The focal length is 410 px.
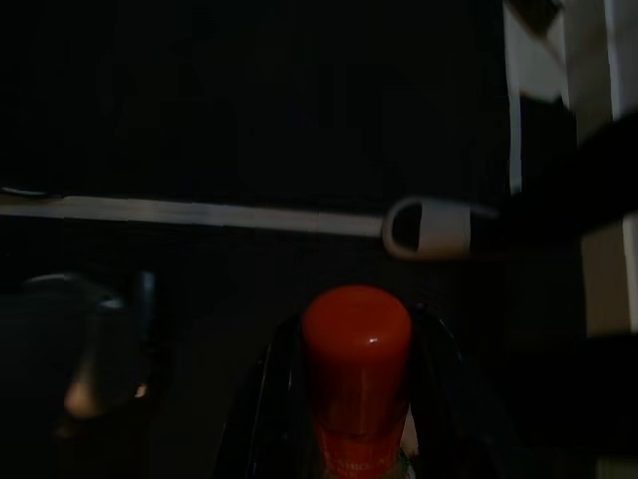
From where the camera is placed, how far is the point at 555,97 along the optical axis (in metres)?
0.89

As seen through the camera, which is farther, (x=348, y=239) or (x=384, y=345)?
(x=348, y=239)

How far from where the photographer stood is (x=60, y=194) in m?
0.60

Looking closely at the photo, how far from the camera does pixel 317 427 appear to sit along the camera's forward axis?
0.320ft

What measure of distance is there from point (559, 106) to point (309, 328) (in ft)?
3.32

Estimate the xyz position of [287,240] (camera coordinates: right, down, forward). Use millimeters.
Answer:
(-54, 11, 676)

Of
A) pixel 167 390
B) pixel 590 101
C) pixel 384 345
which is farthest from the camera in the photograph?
pixel 590 101

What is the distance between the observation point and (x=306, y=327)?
8.6 cm

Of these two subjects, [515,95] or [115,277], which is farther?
[515,95]

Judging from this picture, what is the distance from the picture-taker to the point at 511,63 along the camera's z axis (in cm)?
87.6

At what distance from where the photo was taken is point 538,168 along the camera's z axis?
852mm

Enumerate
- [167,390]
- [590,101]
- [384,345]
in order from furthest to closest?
[590,101]
[167,390]
[384,345]

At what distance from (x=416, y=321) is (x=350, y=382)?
2.0 centimetres

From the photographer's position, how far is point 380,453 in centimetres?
10.1

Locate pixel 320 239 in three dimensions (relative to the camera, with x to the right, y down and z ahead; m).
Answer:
(0.001, 0.009, 0.691)

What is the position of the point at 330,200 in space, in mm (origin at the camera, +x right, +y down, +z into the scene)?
(18, -60, 704)

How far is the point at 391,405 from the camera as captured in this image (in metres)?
0.09

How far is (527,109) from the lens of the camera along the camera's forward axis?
34.18 inches

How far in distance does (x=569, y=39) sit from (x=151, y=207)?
97.5 cm

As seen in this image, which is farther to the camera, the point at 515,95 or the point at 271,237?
the point at 515,95

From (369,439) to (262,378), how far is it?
3.5 centimetres
